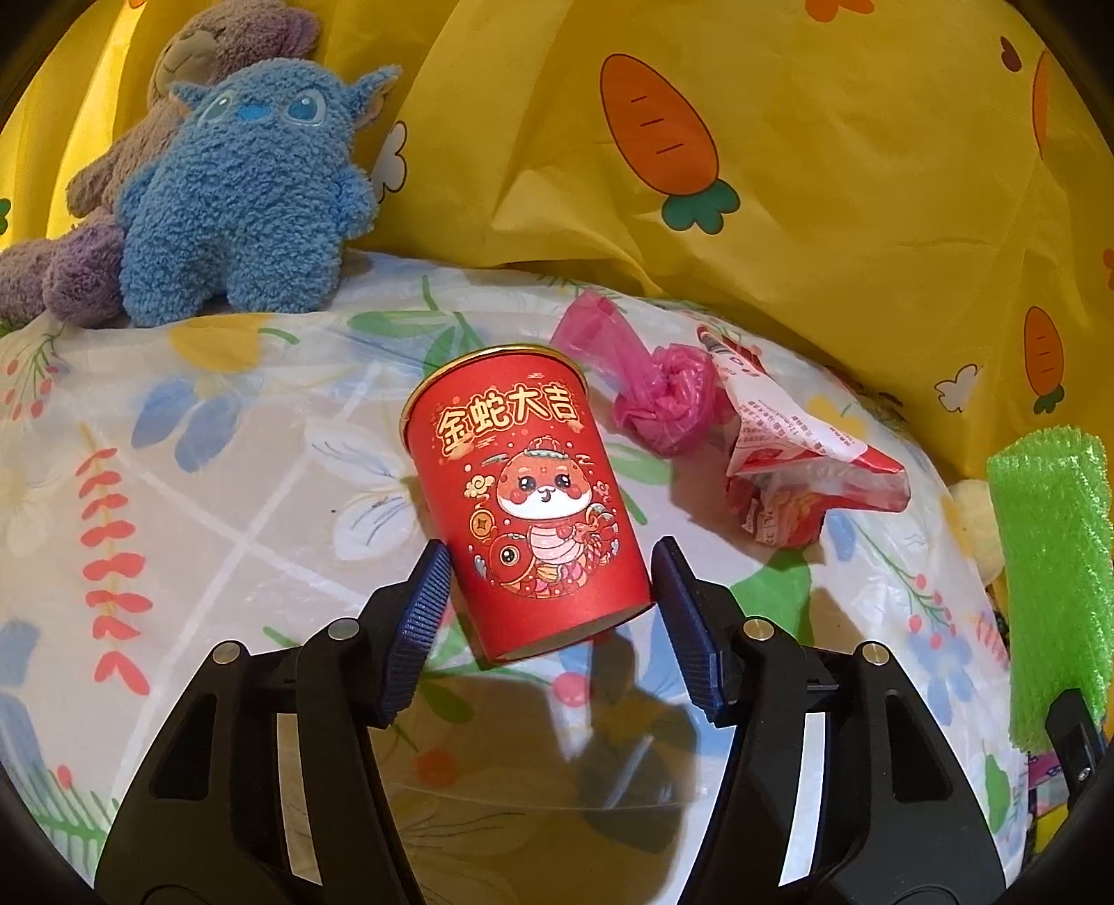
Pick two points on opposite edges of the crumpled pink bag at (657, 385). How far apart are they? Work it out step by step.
Physical size ~ 9.5 cm
Edges: (562, 316), (714, 427)
Size in pixels = sqrt((714 - 562)**2 + (427 - 316)**2) = 188 px
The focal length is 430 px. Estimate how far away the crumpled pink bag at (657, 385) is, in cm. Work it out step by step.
Depth = focal length * physical size / size in pixels = 430 * 9.5 / 188 = 21.7 cm
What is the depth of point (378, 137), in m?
0.234
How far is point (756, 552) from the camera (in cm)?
19.2
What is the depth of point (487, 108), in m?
0.193
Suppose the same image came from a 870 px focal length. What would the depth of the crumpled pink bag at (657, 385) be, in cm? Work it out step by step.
Depth = focal length * physical size / size in pixels = 870 * 9.5 / 188 = 44.0 cm
